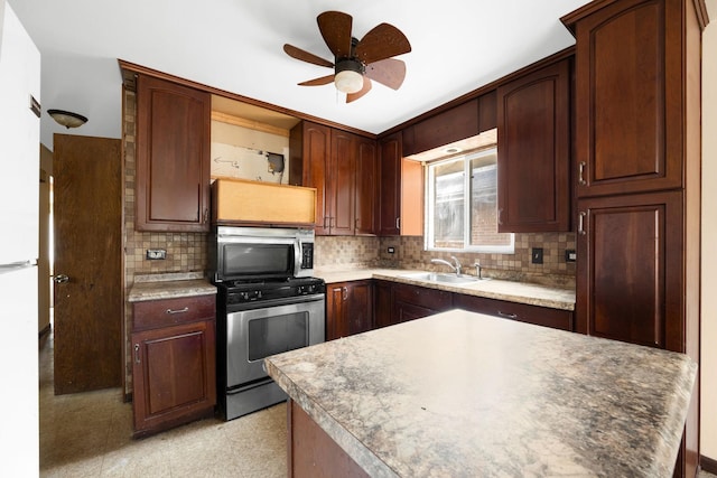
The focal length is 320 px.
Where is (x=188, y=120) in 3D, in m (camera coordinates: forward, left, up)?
(2.40, 1.28, 0.90)

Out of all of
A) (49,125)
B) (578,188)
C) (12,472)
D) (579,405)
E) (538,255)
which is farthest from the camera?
(49,125)

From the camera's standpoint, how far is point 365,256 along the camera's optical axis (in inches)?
152

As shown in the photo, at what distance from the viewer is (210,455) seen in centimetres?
183

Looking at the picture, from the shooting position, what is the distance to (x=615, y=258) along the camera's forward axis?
1547 millimetres

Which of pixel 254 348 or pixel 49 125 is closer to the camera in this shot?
pixel 254 348

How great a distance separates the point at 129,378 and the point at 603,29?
12.5ft

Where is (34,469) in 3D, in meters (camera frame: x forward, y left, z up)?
(1.09, 1.12, -0.79)

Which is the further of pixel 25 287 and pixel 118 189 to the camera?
pixel 118 189

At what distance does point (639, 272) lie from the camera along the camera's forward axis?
4.84 feet

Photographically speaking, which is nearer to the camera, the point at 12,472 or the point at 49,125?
the point at 12,472

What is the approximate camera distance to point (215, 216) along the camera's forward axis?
2.46 metres

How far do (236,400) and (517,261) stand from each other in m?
2.40

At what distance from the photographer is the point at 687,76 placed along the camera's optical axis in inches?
55.2

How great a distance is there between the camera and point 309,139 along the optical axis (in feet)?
10.1

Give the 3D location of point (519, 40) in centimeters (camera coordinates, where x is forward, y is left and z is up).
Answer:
(189, -96, 118)

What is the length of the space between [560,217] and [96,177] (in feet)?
11.8

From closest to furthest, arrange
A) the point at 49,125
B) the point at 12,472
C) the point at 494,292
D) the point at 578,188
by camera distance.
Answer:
1. the point at 12,472
2. the point at 578,188
3. the point at 494,292
4. the point at 49,125

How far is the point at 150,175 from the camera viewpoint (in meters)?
2.26

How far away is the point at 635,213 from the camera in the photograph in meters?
1.49

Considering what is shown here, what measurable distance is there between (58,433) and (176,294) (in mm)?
1167

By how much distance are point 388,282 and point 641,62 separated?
222 cm

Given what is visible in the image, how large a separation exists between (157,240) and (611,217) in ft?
9.89
